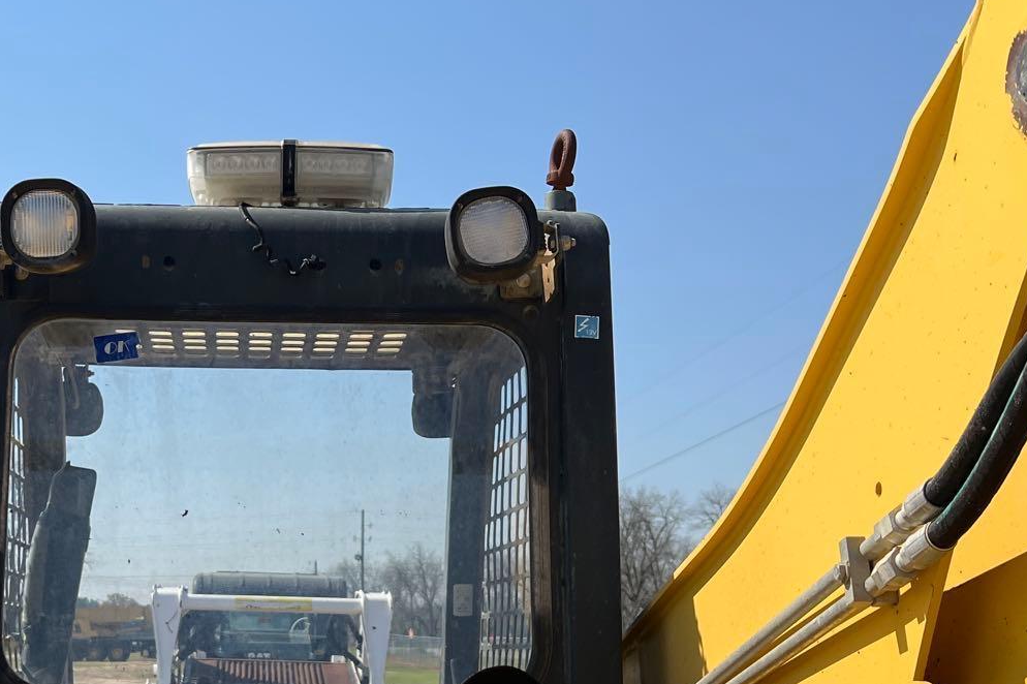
| sensor-to-cab window glass distance | 7.7 feet. |
| the spot at pixel column 83, row 341 depth (from camera) | 7.7 feet. |
| true distance the spot at pixel column 83, row 341 to the cab window glass at column 265, row 505 | 1.0 feet. |
| range to the spot at pixel column 387, row 401 | 7.8 feet. |
| d(the spot at pixel column 162, row 257, the spot at pixel column 78, row 536) | 1.1 feet. |
| camera range to the spot at pixel column 162, row 257 | 7.7 feet. |
| depth of the spot at pixel column 78, row 536 | 7.6 feet. |
